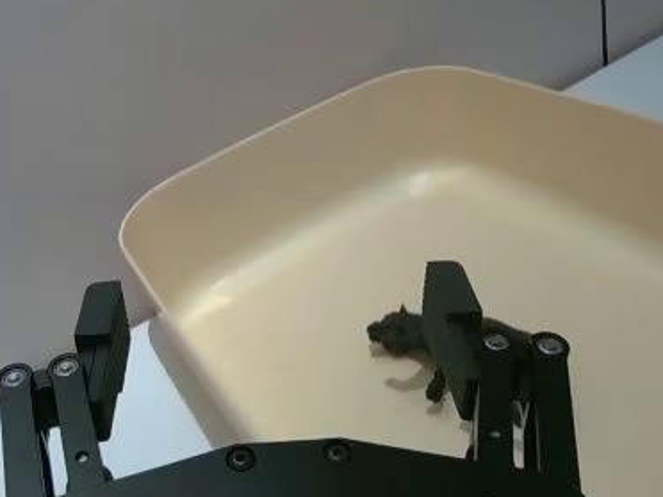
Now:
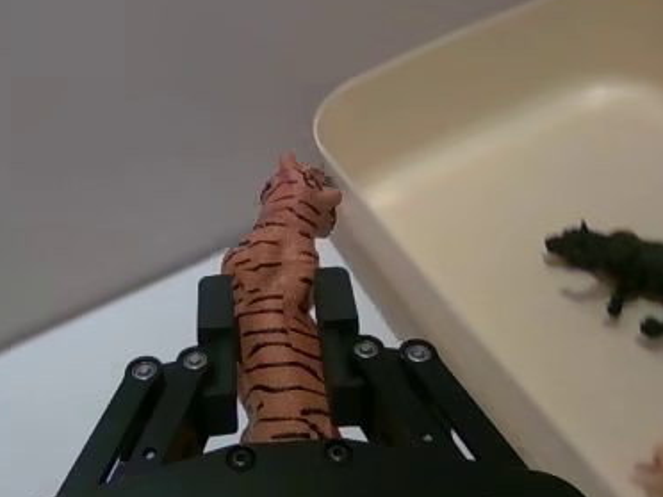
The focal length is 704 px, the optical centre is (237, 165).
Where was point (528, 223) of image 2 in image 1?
[353, 313]
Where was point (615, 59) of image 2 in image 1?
[433, 143]
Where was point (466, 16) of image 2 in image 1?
[274, 107]
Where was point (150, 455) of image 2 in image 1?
on the gripper
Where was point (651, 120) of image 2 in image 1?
[473, 200]
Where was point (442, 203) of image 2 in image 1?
[268, 301]
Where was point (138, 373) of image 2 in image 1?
on the gripper
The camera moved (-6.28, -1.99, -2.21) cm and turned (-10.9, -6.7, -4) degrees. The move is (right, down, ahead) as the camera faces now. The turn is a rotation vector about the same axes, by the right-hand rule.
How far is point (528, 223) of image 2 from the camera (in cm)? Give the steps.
Same point in image 1: (353, 313)
Lens distortion: small
Corrected for the turn = (353, 313) rotated by (10.9, 6.7, 4) degrees = (430, 189)
Disparity in x = 430 - 528 = -98 px
Pixels from centre = 430 - 237 = 193 px
Depth = (focal length × move right - pixels from centre × move ahead) / disparity = (704 × (-6.28) - 193 × (-2.21)) / (-98) = (-4421.12 - (-426.53)) / (-98) = -3994.59 / (-98) = 40.8 cm
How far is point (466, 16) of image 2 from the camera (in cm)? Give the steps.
Same point in image 1: (274, 107)
Lens distortion: small
Corrected for the turn = (274, 107) rotated by (10.9, 6.7, 4) degrees = (369, -28)
Disparity in x = 369 - 466 = -97 px
Pixels from centre = 369 - 237 = 132 px
Depth = (focal length × move right - pixels from centre × move ahead) / disparity = (704 × (-6.28) - 132 × (-2.21)) / (-97) = (-4421.12 - (-291.72)) / (-97) = -4129.4 / (-97) = 42.6 cm
